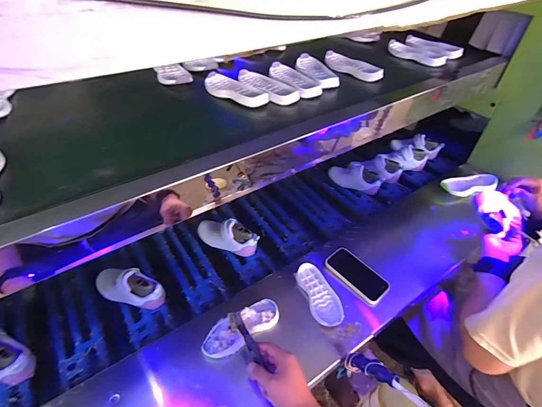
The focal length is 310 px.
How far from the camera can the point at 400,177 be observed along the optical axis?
112.2 cm

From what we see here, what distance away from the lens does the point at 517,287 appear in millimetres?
512

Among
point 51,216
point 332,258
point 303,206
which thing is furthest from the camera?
point 303,206

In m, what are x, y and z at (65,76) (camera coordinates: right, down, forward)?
(-0.113, -0.070, 0.167)

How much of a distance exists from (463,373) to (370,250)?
13.48 inches

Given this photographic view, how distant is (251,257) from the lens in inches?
34.01

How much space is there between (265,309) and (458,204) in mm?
732

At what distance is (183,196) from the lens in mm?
1078

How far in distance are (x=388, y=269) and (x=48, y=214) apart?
2.515 feet

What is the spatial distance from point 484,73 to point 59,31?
3.472 ft

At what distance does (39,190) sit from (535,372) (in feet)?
3.13

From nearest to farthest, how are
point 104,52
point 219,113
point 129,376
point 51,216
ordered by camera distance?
1. point 104,52
2. point 51,216
3. point 129,376
4. point 219,113

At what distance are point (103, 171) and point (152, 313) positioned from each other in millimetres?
389

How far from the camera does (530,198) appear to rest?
0.77 metres

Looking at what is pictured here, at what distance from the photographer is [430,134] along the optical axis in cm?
132.2

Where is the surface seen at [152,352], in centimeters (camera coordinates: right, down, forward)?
(-24.5, 30.8, 63.3)

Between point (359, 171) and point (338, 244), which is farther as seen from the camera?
point (359, 171)

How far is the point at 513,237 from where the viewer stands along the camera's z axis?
709 millimetres

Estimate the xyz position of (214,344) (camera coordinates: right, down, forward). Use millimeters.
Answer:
(-112, 281, 608)

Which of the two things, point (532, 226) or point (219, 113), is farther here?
point (532, 226)

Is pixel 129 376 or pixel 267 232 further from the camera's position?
pixel 267 232

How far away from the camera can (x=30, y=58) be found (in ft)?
0.51

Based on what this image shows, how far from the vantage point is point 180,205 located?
0.80 m
